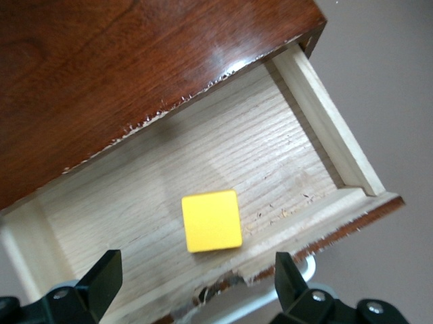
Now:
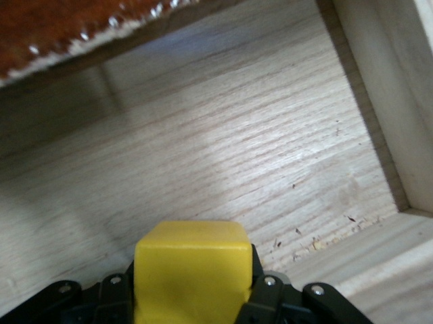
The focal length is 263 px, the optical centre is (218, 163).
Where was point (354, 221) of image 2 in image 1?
[308, 196]
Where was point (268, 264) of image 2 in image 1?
[254, 227]
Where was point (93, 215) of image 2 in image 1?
[149, 204]
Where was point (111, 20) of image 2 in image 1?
[157, 111]
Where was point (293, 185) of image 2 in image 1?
[265, 177]
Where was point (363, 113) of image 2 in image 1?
[304, 129]
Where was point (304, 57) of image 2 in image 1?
[262, 101]
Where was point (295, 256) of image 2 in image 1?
[271, 222]
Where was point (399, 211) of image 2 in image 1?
[337, 188]
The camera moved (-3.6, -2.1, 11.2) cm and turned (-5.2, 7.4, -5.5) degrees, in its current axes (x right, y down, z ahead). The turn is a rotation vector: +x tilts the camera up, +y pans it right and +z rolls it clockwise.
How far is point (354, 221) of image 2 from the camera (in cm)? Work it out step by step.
Same point in image 1: (308, 196)
Lens distortion: small
With the camera's turn undone = (308, 196) rotated by (5.2, -7.4, 5.5) degrees = (269, 178)
Disparity in x = 269 - 354 = -85 px
Pixels from centre = 269 - 218 = 51 px
Depth = (focal length * move right - pixels from centre * move ahead) / disparity = (263 * (-3.6) - 51 * 11.2) / (-85) = (-946.8 - 571.2) / (-85) = -1518 / (-85) = 17.9 cm
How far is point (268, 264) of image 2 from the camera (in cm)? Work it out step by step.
Same point in image 1: (254, 227)
Lens distortion: small
With the camera's turn undone = (254, 227) rotated by (5.2, -7.4, 5.5) degrees = (215, 203)
Disparity in y = 203 - 264 = -61 px
Pixels from centre = 203 - 163 = 40 px
Depth = (focal length * move down - pixels from centre * move ahead) / disparity = (263 * (-2.1) - 40 * 11.2) / (-61) = (-552.3 - 448) / (-61) = -1000.3 / (-61) = 16.4 cm
